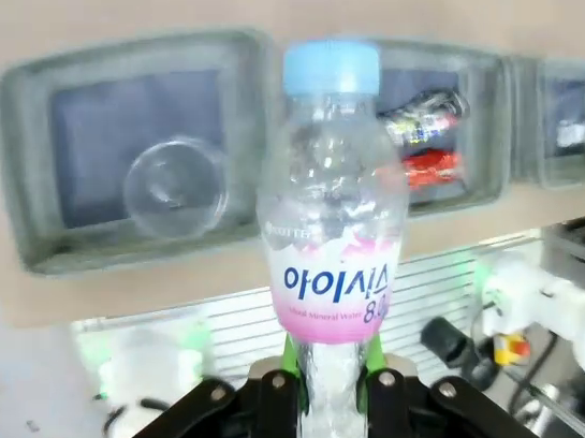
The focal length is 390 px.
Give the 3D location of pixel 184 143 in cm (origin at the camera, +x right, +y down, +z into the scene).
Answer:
(-12.3, -8.6, 42.4)

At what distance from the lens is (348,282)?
0.103 meters

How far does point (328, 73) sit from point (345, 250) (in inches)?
1.91

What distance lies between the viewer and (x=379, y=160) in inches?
4.07

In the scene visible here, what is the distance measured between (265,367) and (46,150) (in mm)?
400

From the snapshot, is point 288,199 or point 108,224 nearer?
point 288,199

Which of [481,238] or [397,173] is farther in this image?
[481,238]

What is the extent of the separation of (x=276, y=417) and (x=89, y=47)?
0.350m

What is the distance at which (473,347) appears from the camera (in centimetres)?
86.7

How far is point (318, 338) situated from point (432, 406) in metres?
0.039

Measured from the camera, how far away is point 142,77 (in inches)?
15.52

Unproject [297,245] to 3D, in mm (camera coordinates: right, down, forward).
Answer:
(1, 7, 102)

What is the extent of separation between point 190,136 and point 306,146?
0.357m

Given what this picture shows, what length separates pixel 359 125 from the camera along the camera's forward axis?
0.345 ft

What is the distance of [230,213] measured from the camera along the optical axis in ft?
1.518

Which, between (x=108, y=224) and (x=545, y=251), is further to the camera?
(x=545, y=251)

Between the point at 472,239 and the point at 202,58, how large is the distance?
498mm

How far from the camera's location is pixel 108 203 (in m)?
0.423

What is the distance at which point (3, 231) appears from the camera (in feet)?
1.284

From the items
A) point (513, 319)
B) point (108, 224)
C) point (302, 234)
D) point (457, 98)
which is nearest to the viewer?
point (302, 234)

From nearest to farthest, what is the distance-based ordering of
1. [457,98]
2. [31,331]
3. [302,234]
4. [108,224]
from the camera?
[302,234] → [108,224] → [457,98] → [31,331]

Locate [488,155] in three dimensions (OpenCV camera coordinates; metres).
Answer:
(0.286, -0.096, 0.514)

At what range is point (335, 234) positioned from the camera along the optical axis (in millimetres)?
99
